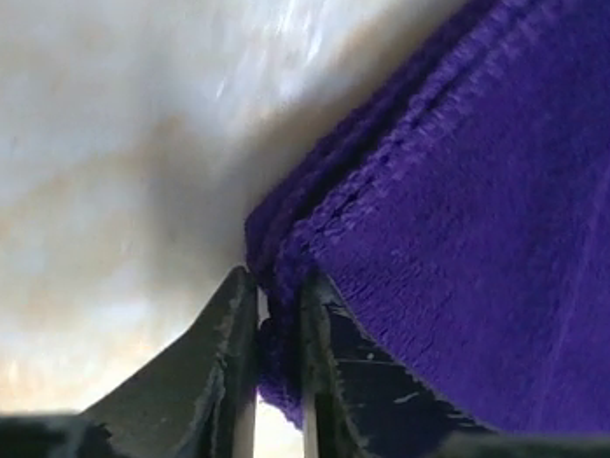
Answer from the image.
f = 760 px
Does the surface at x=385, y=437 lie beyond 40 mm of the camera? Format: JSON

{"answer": true}

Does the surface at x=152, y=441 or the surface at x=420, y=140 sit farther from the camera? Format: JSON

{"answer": "surface at x=420, y=140"}

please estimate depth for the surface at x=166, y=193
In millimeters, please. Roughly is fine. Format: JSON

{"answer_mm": 141}

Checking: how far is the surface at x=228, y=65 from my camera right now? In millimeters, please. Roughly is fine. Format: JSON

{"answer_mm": 131}

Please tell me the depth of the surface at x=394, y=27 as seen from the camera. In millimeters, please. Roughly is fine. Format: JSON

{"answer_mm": 139}

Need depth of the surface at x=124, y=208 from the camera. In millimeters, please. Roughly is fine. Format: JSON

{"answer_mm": 140}

